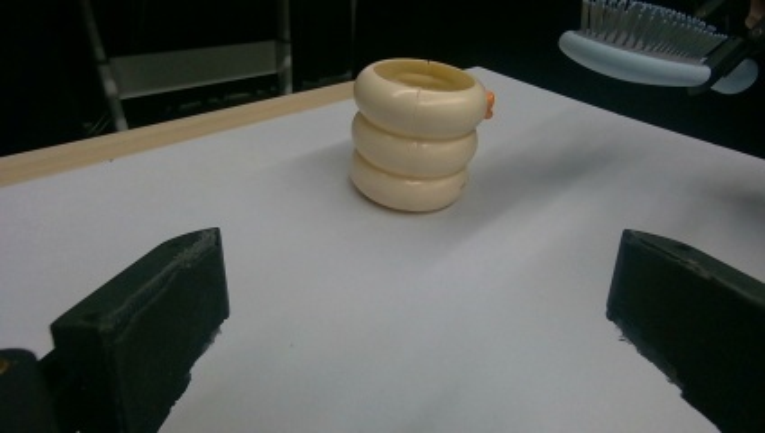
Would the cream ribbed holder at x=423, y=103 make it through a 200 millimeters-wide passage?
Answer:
Yes
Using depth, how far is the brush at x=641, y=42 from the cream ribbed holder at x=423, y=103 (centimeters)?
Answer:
14.3 centimeters
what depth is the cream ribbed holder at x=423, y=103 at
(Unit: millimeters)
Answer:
266 millimeters
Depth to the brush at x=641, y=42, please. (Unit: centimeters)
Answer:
24.8 centimeters
